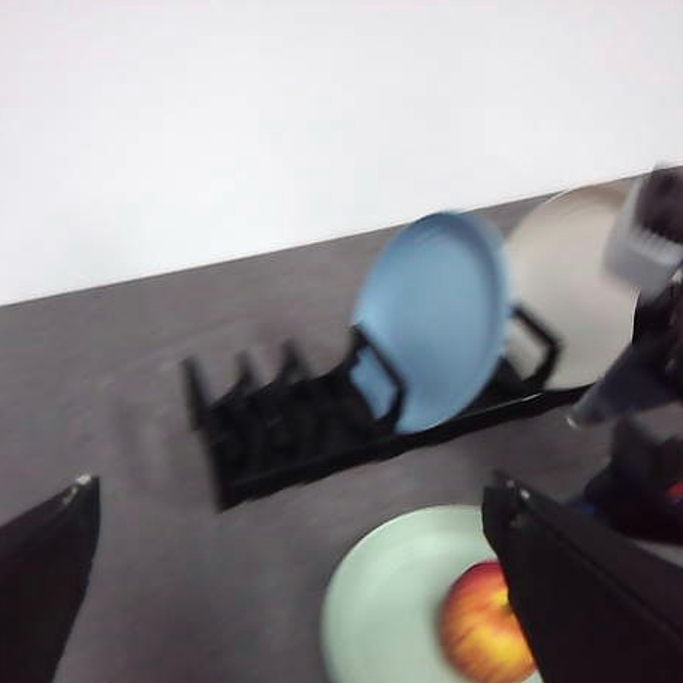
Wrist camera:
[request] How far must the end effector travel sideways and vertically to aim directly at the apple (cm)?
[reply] 12 centimetres to the right, then 24 centimetres down.
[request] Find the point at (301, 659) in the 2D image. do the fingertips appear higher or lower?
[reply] Higher.
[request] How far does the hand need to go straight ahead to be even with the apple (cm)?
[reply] 23 centimetres.
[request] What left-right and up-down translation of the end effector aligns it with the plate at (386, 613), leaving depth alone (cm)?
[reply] 7 centimetres to the right, then 27 centimetres down.
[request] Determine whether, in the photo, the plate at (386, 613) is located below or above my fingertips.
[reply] Below.
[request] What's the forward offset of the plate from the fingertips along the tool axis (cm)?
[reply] 28 centimetres.
